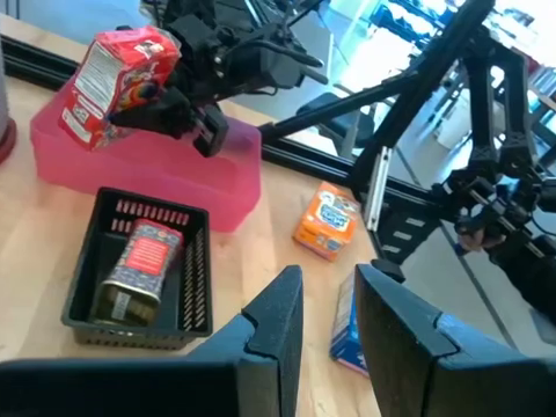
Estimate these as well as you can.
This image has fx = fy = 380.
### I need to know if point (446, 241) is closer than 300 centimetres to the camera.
yes

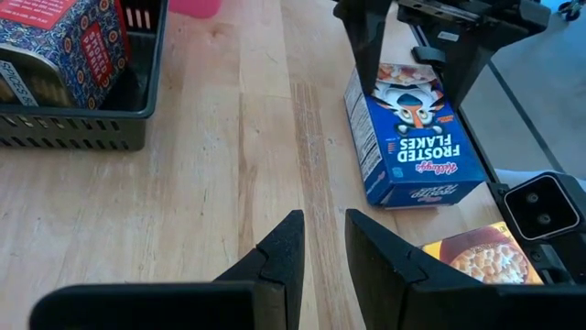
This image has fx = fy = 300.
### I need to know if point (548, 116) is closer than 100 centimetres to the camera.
no

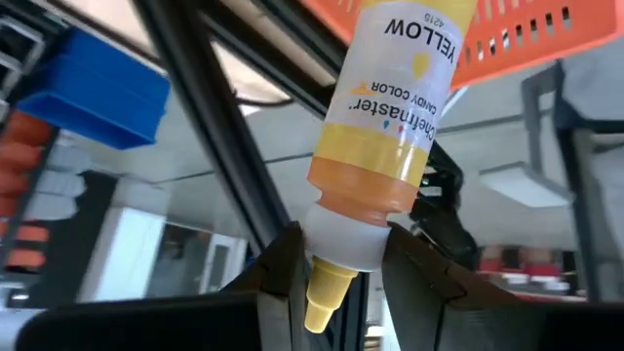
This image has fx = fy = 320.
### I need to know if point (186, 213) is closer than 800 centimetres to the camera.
yes

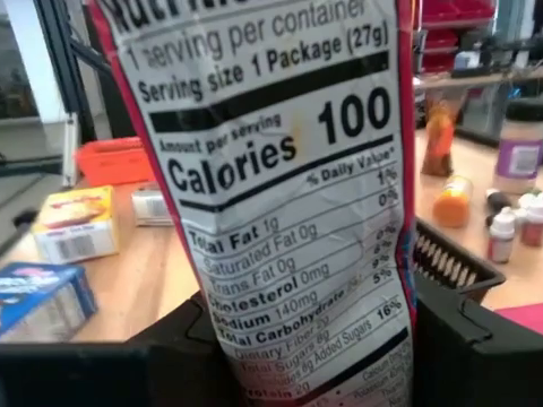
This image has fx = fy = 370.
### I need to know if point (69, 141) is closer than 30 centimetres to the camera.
no

